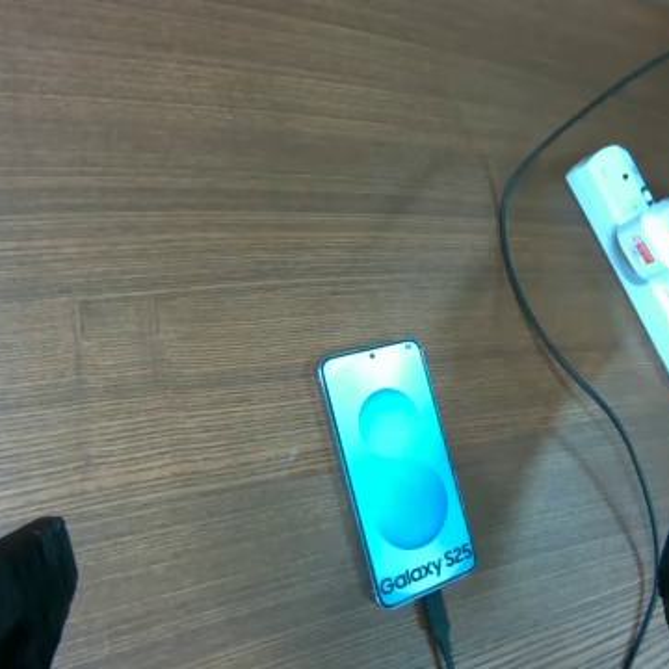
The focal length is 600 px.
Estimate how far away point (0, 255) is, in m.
0.291
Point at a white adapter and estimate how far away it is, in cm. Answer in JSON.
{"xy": [636, 223], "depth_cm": 44.5}
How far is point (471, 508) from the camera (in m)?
0.382
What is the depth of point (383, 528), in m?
0.344
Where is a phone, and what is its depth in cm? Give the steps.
Pixel: (376, 380)
Edges: (366, 348), (429, 591)
Span in pixels = sqrt((429 - 366)^2 + (591 - 348)^2) = 251 px
Physical span ≈ 14.6 cm
Distance from the camera = focal length * physical span / span in pixels = 600 * 14.6 / 251 = 34.9 cm
